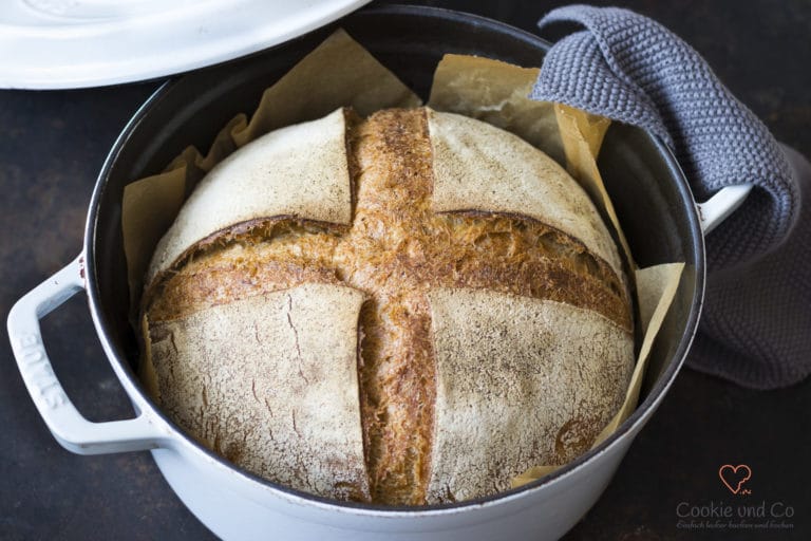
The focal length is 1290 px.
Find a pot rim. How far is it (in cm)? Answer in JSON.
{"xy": [365, 507], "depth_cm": 48.2}
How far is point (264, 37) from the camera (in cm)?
60.8
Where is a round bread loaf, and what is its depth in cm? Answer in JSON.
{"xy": [388, 311], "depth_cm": 54.7}
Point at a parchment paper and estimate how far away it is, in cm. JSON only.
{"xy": [379, 93], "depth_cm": 66.5}
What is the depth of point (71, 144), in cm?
73.1
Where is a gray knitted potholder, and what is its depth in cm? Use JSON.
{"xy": [709, 164], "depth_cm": 58.5}
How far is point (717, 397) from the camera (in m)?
0.66
